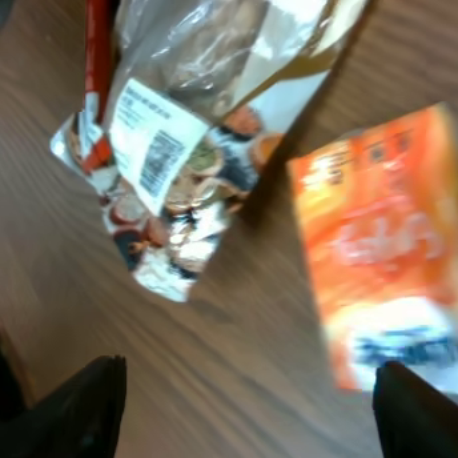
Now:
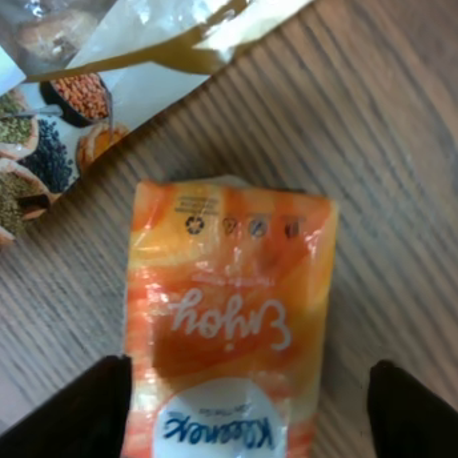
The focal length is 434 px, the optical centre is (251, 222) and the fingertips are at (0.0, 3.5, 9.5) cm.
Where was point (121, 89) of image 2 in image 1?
[266, 107]
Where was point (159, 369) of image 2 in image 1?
[339, 301]
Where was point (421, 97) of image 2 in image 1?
out of view
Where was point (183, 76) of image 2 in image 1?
[307, 79]
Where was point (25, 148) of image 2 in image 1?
[216, 167]
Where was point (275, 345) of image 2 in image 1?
[429, 255]
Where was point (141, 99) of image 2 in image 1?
[282, 108]
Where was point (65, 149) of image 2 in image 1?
[240, 159]
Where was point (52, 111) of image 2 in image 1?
[226, 138]
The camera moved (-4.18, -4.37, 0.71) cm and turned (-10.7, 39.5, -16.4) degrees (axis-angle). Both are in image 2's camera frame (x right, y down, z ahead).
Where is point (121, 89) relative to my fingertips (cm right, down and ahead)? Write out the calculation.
In image 1: (266, 107)
Lens distortion: small
With the camera's turn undone = (266, 107) rotated by (10.7, -39.5, 16.4) degrees = (-28, -67)
Parallax in y = -67 - 89 = -156 px
Pixels from centre = -67 - 222 = -289 px
Depth = (focal length × move down - pixels from centre × move ahead) / parallax = (434 × (-4.37) - (-289) × 0.71) / (-156) = (-1896.58 - (-205.19)) / (-156) = -1691.39 / (-156) = 10.8 cm
Right of the camera = (x - centre x) × depth / focal length = (121 - 251) × 10.8 / 434 = -3.2 cm
Down from the camera = (y - centre y) × depth / focal length = (89 - 222) × 10.8 / 434 = -3.3 cm
From the fingertips = (right, down, depth) - fingertips = (-3.2, -3.3, 10.8) - (0.0, 3.5, 9.5) = (-3.2, -6.8, 1.3) cm
Would the fingertips close on that exact spot? no
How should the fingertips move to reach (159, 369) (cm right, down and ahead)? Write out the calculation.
In image 1: (339, 301)
Lens distortion: small
With the camera's turn undone = (339, 301) rotated by (10.7, -39.5, 16.4) degrees = (7, 198)
Parallax in y = 198 - 369 = -171 px
Pixels from centre = 198 - 222 = -24 px
Depth = (focal length × move down - pixels from centre × move ahead) / parallax = (434 × (-4.37) - (-24) × 0.71) / (-171) = (-1896.58 - (-17.04)) / (-171) = -1879.54 / (-171) = 11.0 cm
Right of the camera = (x - centre x) × depth / focal length = (159 - 251) × 11.0 / 434 = -2.3 cm
Down from the camera = (y - centre y) × depth / focal length = (369 - 222) × 11.0 / 434 = 3.7 cm
From the fingertips = (right, down, depth) - fingertips = (-2.3, 3.7, 11.0) - (0.0, 3.5, 9.5) = (-2.3, 0.2, 1.5) cm
Would the fingertips close on that exact spot? maybe
